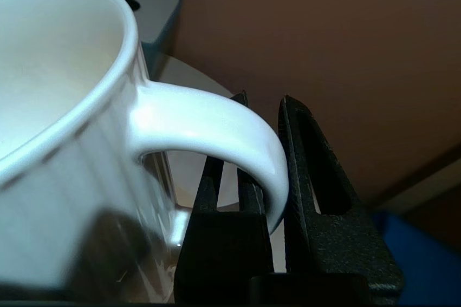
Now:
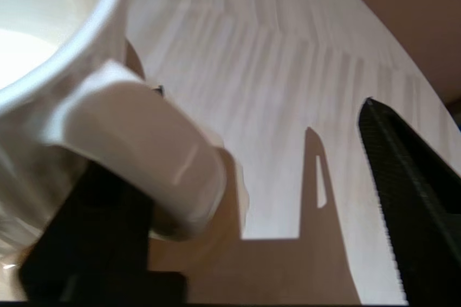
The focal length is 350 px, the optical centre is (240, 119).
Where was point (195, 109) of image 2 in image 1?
[180, 180]
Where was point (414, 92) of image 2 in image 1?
hidden
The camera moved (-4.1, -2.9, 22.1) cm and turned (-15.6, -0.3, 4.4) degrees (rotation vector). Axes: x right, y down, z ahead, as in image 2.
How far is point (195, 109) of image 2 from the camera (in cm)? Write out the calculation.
Same point in image 1: (180, 180)
Lens distortion: small
Without the rotation = (180, 180) rotated by (15.6, 0.3, -4.4) degrees = (184, 88)
Disparity in y = 88 − 109 = -21 px
Pixels from centre = 88 − 119 = -31 px
Depth = (focal length × move down − pixels from centre × move ahead) / disparity = (350 × (-2.9) − (-31) × 22.1) / (-21) = (-1015 − (-685.1)) / (-21) = -329.9 / (-21) = 15.7 cm
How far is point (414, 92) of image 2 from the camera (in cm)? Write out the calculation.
Same point in image 1: hidden, so can't triangulate
Depth by eye ≈ 21.2 cm
